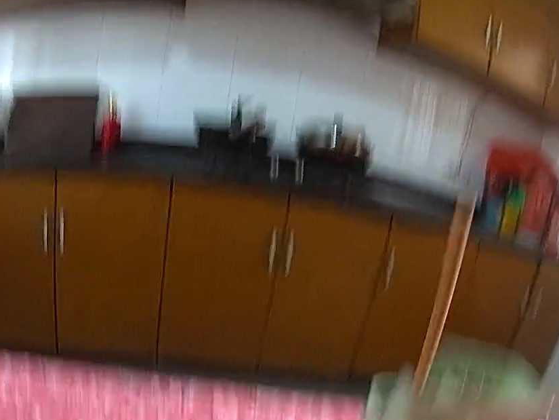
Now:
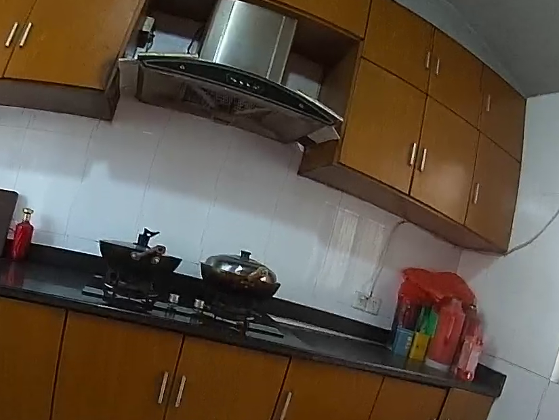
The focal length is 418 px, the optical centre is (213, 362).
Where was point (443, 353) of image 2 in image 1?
[532, 228]
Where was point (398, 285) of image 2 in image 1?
[484, 159]
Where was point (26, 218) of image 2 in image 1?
[112, 110]
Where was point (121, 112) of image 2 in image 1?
[192, 3]
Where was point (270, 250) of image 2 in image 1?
[360, 121]
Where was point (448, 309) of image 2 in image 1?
[534, 186]
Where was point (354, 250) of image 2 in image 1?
[437, 126]
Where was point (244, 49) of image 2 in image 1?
out of view
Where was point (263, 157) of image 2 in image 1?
[341, 36]
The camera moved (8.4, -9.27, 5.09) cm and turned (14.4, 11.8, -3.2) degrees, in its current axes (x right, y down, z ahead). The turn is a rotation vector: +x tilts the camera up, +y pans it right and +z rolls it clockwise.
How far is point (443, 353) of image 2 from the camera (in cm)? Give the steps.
Match in image 1: (532, 228)
Lens distortion: too large to triangulate
Estimated depth ≈ 181.3 cm
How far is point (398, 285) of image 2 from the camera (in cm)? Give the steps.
Match in image 1: (484, 159)
Lens distortion: too large to triangulate
Estimated depth ≈ 207.8 cm
